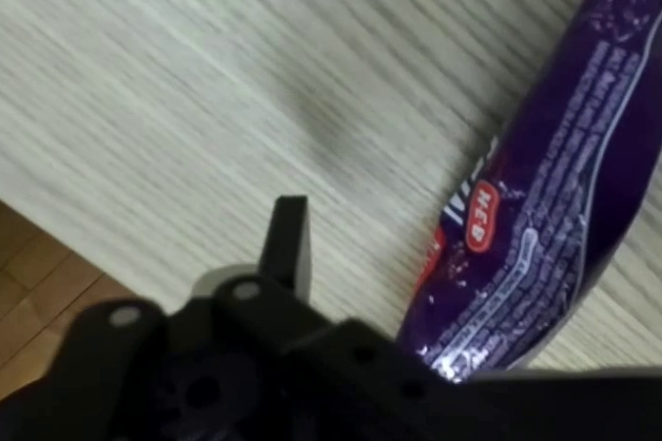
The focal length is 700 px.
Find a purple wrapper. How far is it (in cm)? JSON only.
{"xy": [567, 164], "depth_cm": 14.6}
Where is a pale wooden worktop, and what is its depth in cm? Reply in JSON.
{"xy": [129, 46], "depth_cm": 17.6}
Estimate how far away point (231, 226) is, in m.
0.195
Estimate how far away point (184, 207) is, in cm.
19.4
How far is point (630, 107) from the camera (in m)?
0.139
